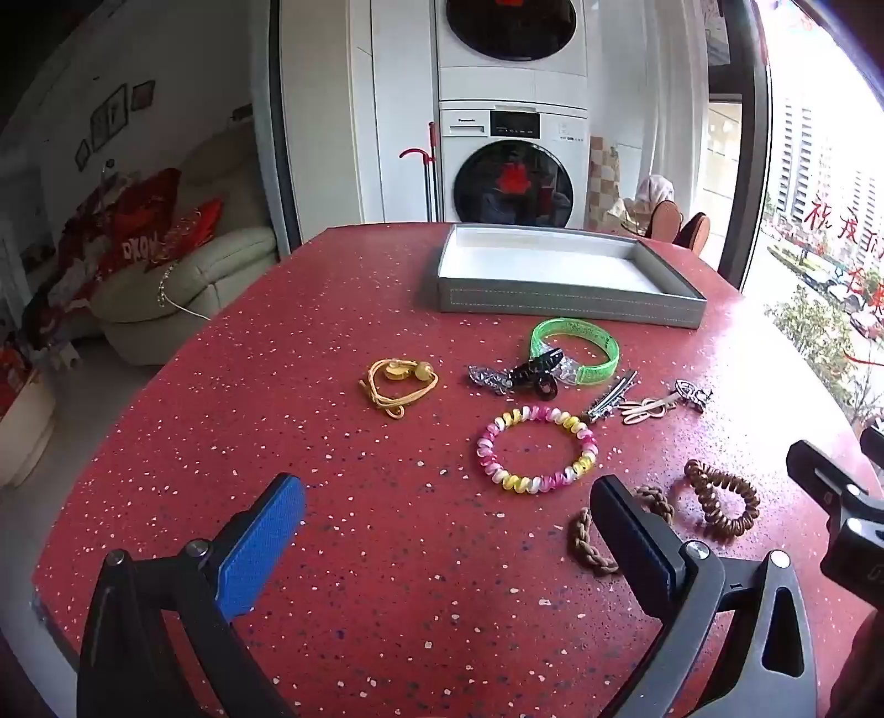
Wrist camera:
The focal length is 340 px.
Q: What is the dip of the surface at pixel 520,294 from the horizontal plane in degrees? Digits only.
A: 87
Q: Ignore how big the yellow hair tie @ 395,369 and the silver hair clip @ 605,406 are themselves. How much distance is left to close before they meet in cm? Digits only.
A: 10.4
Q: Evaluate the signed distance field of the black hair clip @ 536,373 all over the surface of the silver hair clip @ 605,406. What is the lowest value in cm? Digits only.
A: 2.6
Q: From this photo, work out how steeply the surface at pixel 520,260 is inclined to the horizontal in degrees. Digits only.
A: 1
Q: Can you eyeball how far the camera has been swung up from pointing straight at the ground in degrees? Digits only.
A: 53
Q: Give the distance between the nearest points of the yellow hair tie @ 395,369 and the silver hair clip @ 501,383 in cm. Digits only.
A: 2.2
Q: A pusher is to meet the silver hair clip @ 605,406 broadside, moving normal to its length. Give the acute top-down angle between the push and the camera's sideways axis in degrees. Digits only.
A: 53
